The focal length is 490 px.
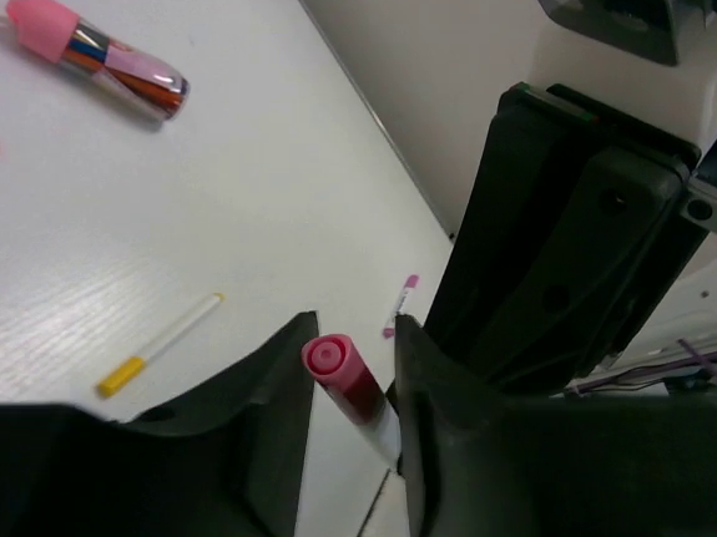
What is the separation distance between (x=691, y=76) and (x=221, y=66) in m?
0.517

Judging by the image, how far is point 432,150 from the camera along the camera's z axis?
858mm

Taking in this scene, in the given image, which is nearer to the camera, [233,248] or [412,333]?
[412,333]

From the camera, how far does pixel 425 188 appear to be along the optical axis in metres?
0.901

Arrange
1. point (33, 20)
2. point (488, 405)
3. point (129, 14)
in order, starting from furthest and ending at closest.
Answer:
1. point (129, 14)
2. point (33, 20)
3. point (488, 405)

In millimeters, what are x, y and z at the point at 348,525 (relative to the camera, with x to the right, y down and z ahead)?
(-9, 233, 443)

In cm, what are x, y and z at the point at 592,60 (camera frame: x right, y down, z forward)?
(6.8, -6.0, 13.7)

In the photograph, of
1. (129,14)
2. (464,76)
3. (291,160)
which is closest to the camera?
(129,14)

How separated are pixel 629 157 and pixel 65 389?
339 mm

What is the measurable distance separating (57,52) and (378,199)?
41.4cm

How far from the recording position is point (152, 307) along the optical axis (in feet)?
1.251

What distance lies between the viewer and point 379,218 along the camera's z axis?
0.676 metres

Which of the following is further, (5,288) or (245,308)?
(245,308)

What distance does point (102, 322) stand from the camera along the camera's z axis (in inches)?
13.76

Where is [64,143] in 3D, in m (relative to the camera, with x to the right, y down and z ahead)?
(-0.225, -0.095, 0.376)

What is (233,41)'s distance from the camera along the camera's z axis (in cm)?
57.9

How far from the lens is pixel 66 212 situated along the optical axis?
14.13 inches

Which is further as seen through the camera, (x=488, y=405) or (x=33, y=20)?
(x=33, y=20)

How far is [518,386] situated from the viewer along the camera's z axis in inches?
6.81

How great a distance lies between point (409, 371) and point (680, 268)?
112 mm

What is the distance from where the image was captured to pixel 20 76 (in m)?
0.370

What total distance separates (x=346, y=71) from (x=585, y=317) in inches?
27.17

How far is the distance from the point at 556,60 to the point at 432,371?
10.9 centimetres
